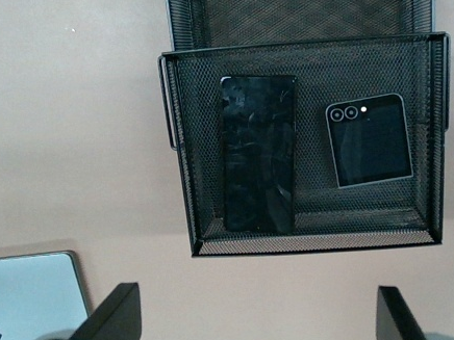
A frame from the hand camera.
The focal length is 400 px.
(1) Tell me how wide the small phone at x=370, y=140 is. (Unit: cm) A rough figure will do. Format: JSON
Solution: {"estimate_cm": 7}
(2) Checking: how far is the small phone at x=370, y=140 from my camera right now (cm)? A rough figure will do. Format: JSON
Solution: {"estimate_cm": 38}
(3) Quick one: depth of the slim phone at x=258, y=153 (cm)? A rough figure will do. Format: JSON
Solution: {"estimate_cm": 39}
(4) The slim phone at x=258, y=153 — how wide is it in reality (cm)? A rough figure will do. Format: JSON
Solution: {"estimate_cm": 7}
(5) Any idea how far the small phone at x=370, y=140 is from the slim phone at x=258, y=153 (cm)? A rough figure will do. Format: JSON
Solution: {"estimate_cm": 11}
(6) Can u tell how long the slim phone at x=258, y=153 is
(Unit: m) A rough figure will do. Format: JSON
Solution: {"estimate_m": 0.15}
